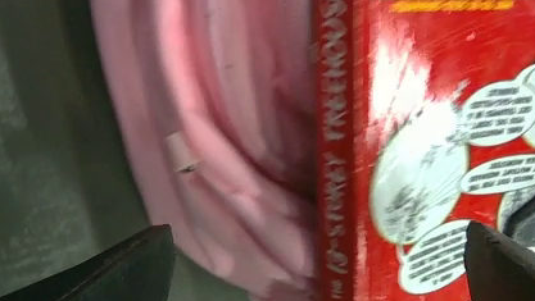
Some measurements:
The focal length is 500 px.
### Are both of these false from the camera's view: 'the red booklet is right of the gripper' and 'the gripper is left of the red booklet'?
no

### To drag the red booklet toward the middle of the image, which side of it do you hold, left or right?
left

